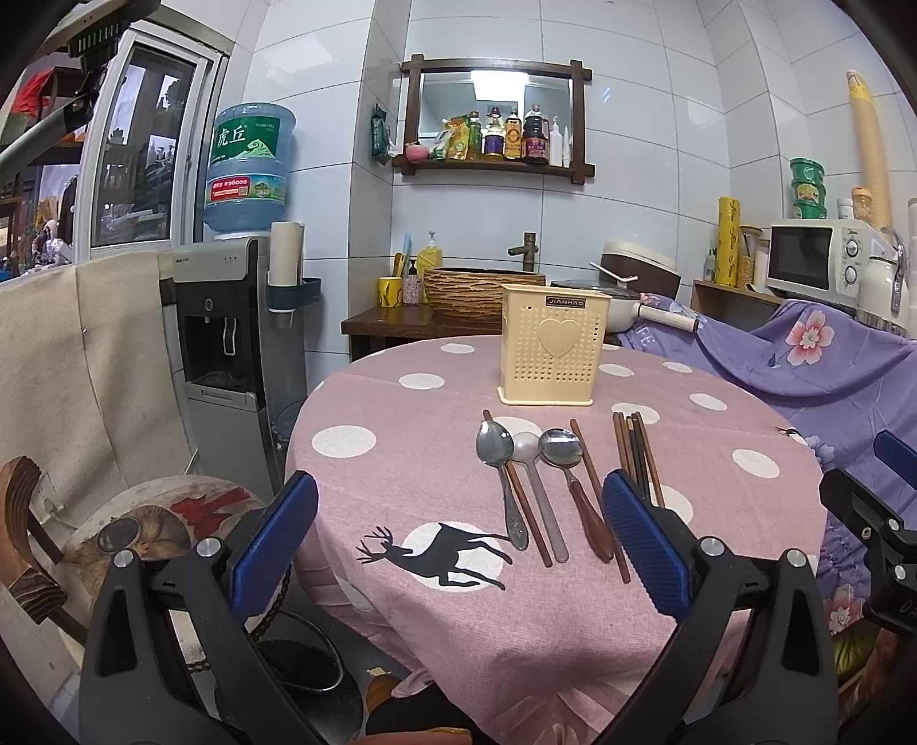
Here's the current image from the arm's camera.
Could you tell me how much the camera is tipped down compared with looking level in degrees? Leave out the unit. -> 19
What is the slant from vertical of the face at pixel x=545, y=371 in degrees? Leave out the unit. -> 3
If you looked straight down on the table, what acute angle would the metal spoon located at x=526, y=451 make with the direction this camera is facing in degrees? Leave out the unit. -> 1
